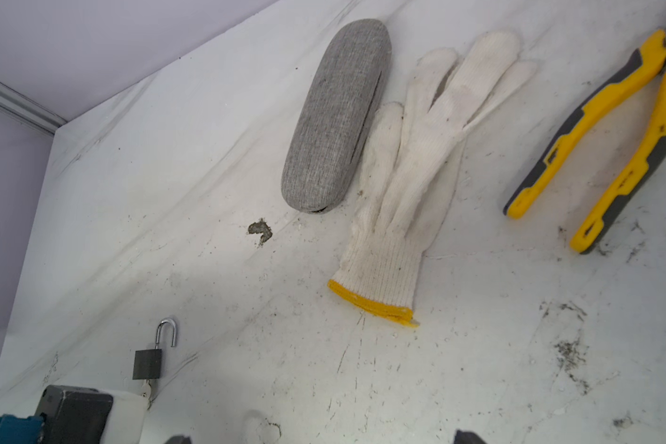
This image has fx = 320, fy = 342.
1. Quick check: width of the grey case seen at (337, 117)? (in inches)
My estimate is 2.3 in.
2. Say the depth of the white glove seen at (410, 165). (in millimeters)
About 227 mm from the camera.
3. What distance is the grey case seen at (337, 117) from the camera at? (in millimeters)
Estimated at 250 mm.
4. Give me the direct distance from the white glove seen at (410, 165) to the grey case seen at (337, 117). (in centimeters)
7.0 cm or so.
